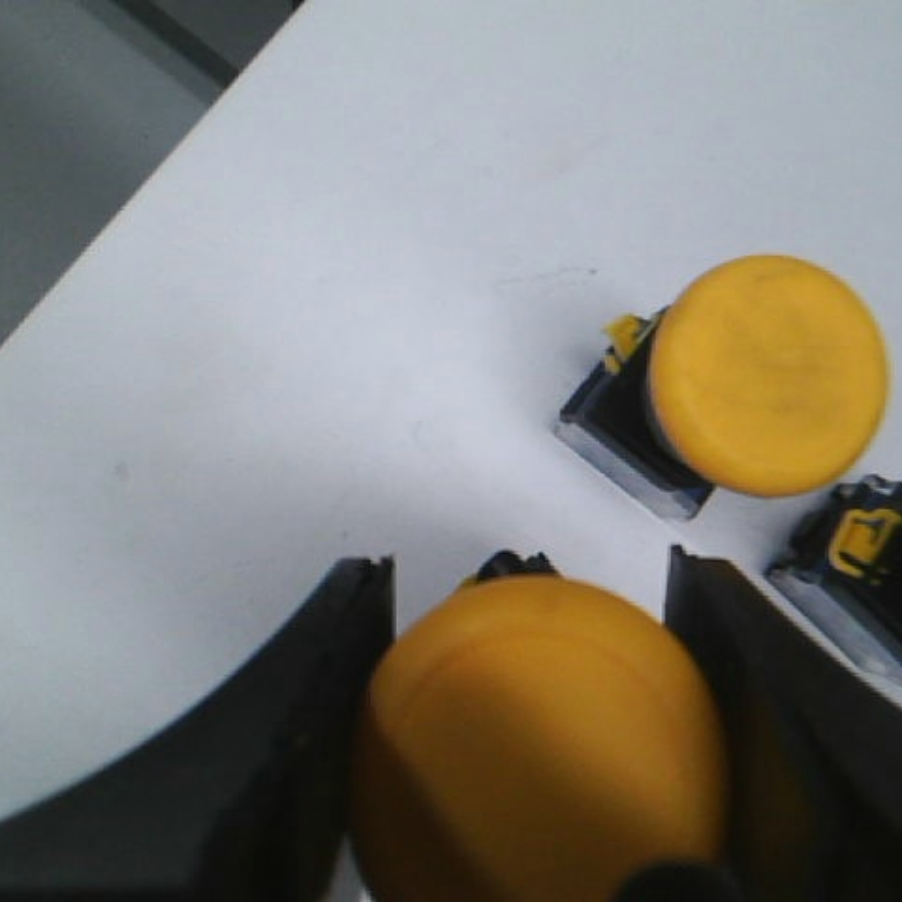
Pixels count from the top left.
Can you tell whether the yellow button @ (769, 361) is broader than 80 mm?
no
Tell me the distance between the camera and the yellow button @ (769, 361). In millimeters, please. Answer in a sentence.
The camera is 141 mm from the yellow button @ (769, 361).
